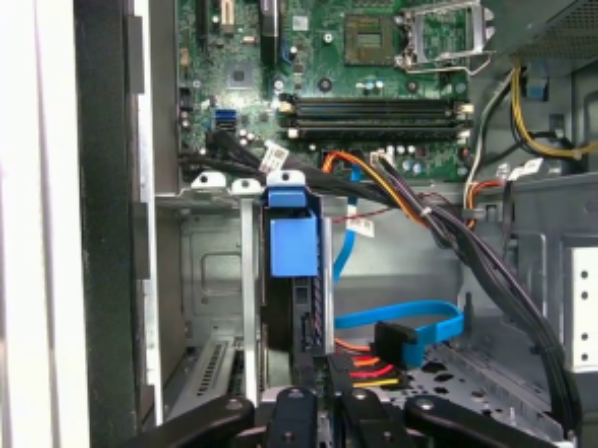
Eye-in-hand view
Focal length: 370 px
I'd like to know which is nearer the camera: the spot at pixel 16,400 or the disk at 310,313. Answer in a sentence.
In the depth comparison of the spot at pixel 16,400 and the disk at 310,313, the closer one is the disk at 310,313.
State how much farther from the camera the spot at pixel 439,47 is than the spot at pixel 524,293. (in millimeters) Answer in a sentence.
The offset in depth of the spot at pixel 439,47 relative to the spot at pixel 524,293 is 98 mm.
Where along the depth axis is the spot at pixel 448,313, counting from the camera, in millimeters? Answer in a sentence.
The spot at pixel 448,313 has a depth from the camera of 196 mm.
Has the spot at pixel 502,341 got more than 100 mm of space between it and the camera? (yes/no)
Yes
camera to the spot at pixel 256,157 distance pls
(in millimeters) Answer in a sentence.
The camera is separated from the spot at pixel 256,157 by 244 mm.
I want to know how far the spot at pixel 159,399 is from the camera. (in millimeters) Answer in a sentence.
Measured from the camera, the spot at pixel 159,399 is 155 mm away.
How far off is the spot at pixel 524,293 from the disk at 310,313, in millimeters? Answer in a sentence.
The Euclidean distance from the disk at 310,313 to the spot at pixel 524,293 measures 137 mm.
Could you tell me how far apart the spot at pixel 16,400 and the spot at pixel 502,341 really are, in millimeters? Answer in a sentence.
The real-world distance between the spot at pixel 16,400 and the spot at pixel 502,341 is approximately 403 mm.
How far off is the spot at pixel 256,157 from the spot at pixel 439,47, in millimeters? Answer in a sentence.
A straight line from the spot at pixel 439,47 to the spot at pixel 256,157 would be 201 mm long.
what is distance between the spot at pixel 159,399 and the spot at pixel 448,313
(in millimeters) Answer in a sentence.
The spot at pixel 159,399 and the spot at pixel 448,313 are 147 mm apart.
